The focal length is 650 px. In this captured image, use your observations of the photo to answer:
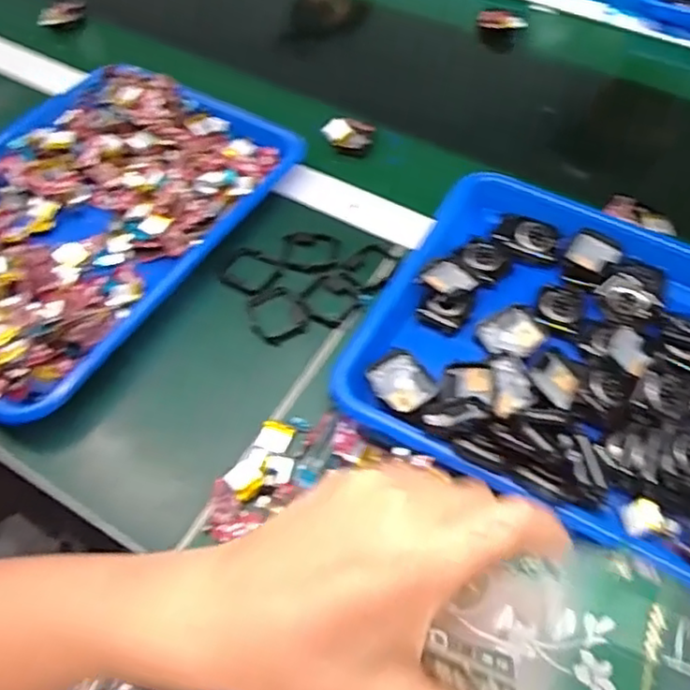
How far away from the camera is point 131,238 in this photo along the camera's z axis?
1.745 ft

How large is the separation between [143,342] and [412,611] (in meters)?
0.327

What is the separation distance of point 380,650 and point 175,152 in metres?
0.483

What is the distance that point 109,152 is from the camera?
0.570 metres

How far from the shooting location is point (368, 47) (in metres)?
1.638

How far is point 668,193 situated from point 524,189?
0.791m

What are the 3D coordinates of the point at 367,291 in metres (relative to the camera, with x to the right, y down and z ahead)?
(0.018, -0.044, 0.508)

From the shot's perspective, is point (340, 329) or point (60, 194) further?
point (60, 194)

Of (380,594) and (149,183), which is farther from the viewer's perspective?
(149,183)

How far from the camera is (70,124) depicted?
1.985ft

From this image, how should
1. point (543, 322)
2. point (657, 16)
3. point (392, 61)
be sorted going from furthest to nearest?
point (392, 61), point (657, 16), point (543, 322)

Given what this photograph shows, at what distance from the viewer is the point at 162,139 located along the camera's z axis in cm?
59.0

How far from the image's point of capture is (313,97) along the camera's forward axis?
179.9cm

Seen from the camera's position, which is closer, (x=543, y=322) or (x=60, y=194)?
(x=543, y=322)

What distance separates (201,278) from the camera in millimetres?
516

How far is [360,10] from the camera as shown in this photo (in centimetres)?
153.5

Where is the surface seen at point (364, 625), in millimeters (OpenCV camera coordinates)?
(7, 93, 228)

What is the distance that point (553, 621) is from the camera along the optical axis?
0.685 feet

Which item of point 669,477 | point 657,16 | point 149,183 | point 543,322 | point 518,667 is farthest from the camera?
point 657,16

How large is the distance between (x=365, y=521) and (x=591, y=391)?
23.4cm

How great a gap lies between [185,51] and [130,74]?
1.156 metres

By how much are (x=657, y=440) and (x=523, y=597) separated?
21.6 centimetres

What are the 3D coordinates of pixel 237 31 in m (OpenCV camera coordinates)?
(-0.279, -0.819, 1.629)
